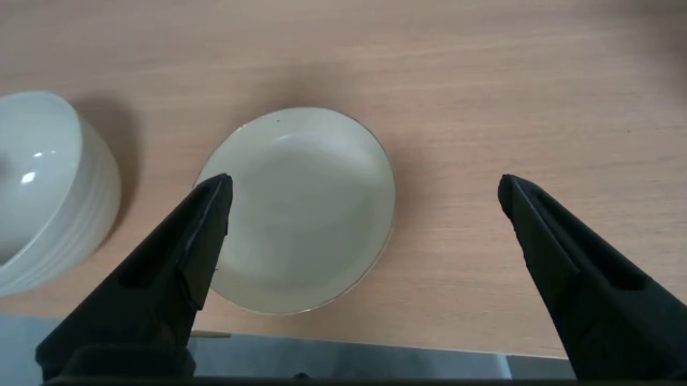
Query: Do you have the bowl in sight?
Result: yes
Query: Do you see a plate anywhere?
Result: yes
